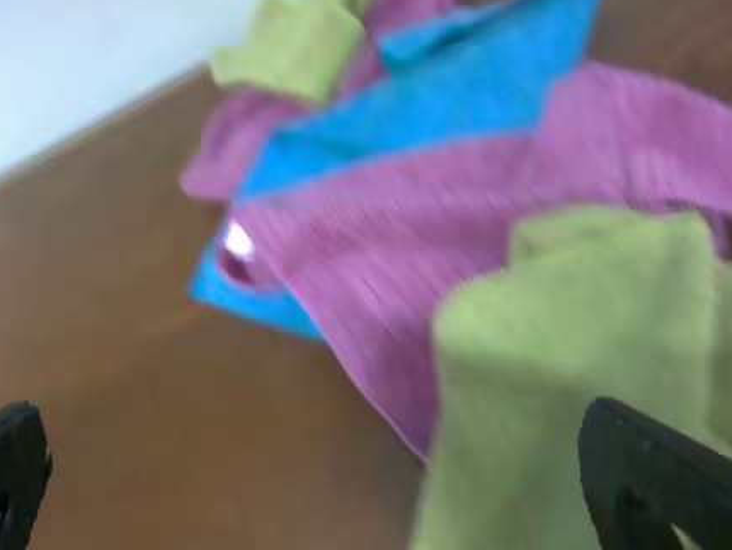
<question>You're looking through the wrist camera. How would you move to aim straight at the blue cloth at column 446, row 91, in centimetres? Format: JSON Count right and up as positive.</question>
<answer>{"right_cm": 8.3, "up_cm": 1.6}</answer>
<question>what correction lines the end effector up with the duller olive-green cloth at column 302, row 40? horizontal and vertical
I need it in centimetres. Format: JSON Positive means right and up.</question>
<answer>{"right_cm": -0.5, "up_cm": 3.5}</answer>
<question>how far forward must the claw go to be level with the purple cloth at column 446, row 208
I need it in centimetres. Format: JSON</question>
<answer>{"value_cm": 17.0}</answer>
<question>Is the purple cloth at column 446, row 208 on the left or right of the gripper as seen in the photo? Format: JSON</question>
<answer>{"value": "right"}</answer>
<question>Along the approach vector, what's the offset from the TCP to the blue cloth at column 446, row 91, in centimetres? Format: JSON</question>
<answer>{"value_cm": 26.6}</answer>
